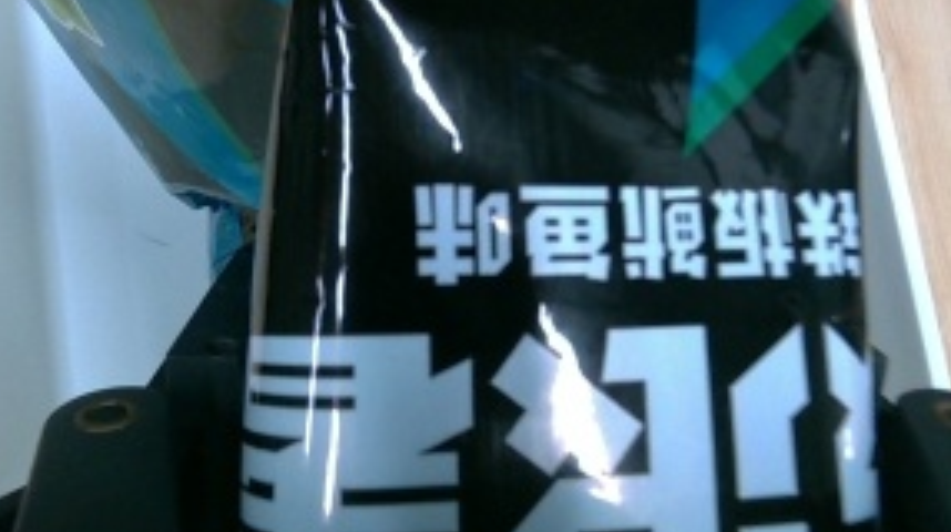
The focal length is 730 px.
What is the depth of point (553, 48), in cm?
6.1
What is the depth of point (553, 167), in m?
0.061
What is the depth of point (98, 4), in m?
0.086
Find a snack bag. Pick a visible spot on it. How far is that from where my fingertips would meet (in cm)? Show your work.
Where the fingertips would meet: pixel (481, 277), depth: about 11.2 cm
Snack bag: pixel (560, 397), depth: about 6.0 cm
Ahead = object depth - fingertip depth = 6.0 - 11.2 = -5.2 cm
Right of the fingertips: about 0.2 cm
Down from the fingertips: about 0.7 cm
Distance = sqrt(ahead^2 + right^2 + down^2) = sqrt((-5.2)^2 + 0.2^2 + 0.7^2) = 5.3 cm
